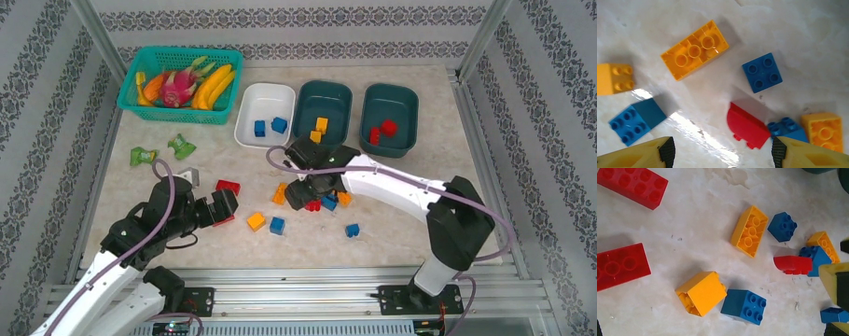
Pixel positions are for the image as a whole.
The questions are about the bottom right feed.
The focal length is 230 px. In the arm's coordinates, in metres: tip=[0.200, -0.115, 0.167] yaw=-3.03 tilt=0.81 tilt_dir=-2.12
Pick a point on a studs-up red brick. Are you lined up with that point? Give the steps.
Studs-up red brick: pixel (631, 178)
Spot straight below the gripper: (623, 303)
Error right in the picture ≈ -0.005 m, ignoring height (the point only appears right of the landing spot because of the viewpoint)
Error up in the picture ≈ 0.120 m
Picture right, in the arm's axes = (cos(yaw), sin(yaw)) = (cos(-3.03), sin(-3.03)) = (-0.994, -0.111)
Picture up, in the arm's axes = (-sin(yaw), cos(yaw)) = (0.111, -0.994)
Move = error right × picture right + error up × picture up = -0.005 × (-0.994, -0.111) + 0.120 × (0.111, -0.994) = (0.018, -0.119) m
Target = tip + move = (0.200, -0.115) + (0.018, -0.119) = (0.218, -0.234) m
Distance to move = √(0.018² + (-0.119)²) = 0.120 m
Lined up (within 0.02 m)? 0.120 ≥ 0.02, so no
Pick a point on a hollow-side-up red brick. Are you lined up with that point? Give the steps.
Hollow-side-up red brick: pixel (608, 270)
Spot straight below the gripper: (623, 303)
Error right in the picture ≈ -0.019 m
Error up in the picture ≈ 0.031 m
Picture right, in the arm's axes = (cos(yaw), sin(yaw)) = (cos(-3.03), sin(-3.03)) = (-0.994, -0.111)
Picture up, in the arm's axes = (-sin(yaw), cos(yaw)) = (0.111, -0.994)
Move = error right × picture right + error up × picture up = -0.019 × (-0.994, -0.111) + 0.031 × (0.111, -0.994) = (0.022, -0.029) m
Target = tip + move = (0.200, -0.115) + (0.022, -0.029) = (0.222, -0.144) m
Distance to move = √(0.022² + (-0.029)²) = 0.036 m
Lined up (within 0.02 m)? 0.036 ≥ 0.02, so no
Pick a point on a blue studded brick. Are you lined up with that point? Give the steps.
Blue studded brick: pixel (744, 306)
Spot straight below the gripper: (623, 303)
Error right in the picture ≈ 0.120 m
Error up in the picture ≈ -0.005 m
Picture right, in the arm's axes = (cos(yaw), sin(yaw)) = (cos(-3.03), sin(-3.03)) = (-0.994, -0.111)
Picture up, in the arm's axes = (-sin(yaw), cos(yaw)) = (0.111, -0.994)
Move = error right × picture right + error up × picture up = 0.120 × (-0.994, -0.111) + (-0.005) × (0.111, -0.994) = (-0.120, -0.008) m
Target = tip + move = (0.200, -0.115) + (-0.120, -0.008) = (0.080, -0.123) m
Distance to move = √((-0.120)² + (-0.008)²) = 0.120 m
Lined up (within 0.02 m)? 0.120 ≥ 0.02, so no
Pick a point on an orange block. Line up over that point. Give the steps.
Orange block: pixel (700, 293)
Spot straight below the gripper: (623, 303)
Error right in the picture ≈ 0.068 m
Error up in the picture ≈ 0.009 m
Picture right, in the arm's axes = (cos(yaw), sin(yaw)) = (cos(-3.03), sin(-3.03)) = (-0.994, -0.111)
Picture up, in the arm's axes = (-sin(yaw), cos(yaw)) = (0.111, -0.994)
Move = error right × picture right + error up × picture up = 0.068 × (-0.994, -0.111) + 0.009 × (0.111, -0.994) = (-0.067, -0.016) m
Target = tip + move = (0.200, -0.115) + (-0.067, -0.016) = (0.133, -0.131) m
Distance to move = √((-0.067)² + (-0.016)²) = 0.069 m
Lined up before moving (within 0.02 m)? 0.069 ≥ 0.02, so no
